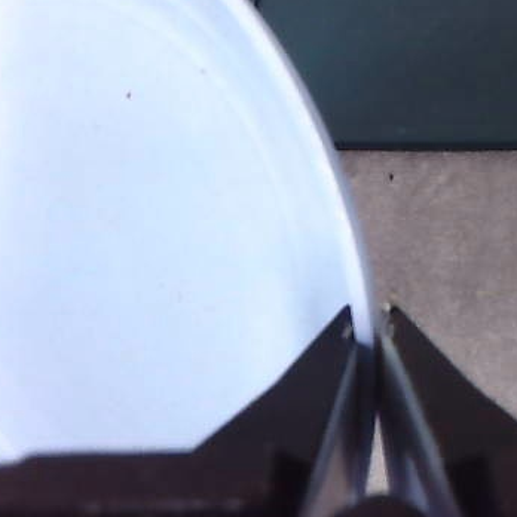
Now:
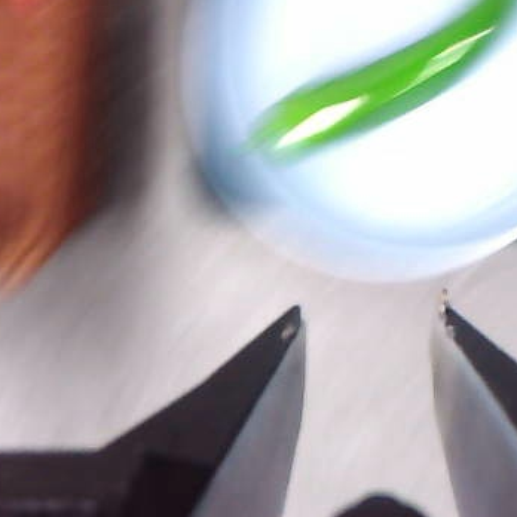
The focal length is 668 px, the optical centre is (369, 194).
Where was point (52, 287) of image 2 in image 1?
hidden
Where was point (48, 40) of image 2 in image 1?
out of view
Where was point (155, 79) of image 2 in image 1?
hidden
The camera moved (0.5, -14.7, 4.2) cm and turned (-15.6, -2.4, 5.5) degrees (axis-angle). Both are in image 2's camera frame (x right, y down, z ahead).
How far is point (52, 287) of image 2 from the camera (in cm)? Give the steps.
Match in image 1: hidden, so can't triangulate
Estimated depth ≈ 40.2 cm
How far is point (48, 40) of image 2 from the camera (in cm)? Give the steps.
Match in image 1: out of view, so can't triangulate
Estimated depth ≈ 33.0 cm
